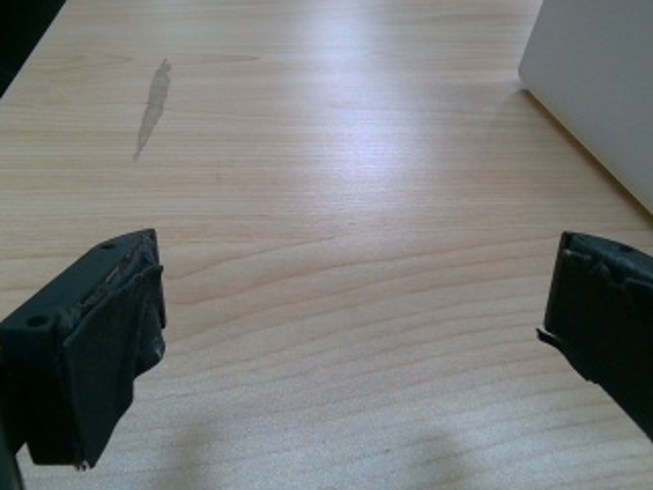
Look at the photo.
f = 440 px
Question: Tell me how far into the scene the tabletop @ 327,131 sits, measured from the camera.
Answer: ~212 millimeters

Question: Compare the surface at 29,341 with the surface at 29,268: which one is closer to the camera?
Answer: The surface at 29,341

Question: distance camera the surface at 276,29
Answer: ~289 millimeters

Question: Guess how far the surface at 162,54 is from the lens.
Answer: ~252 millimeters

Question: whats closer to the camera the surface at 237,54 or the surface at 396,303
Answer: The surface at 396,303

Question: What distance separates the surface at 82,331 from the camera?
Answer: ~64 millimeters

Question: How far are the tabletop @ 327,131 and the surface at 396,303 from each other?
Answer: ~101 millimeters

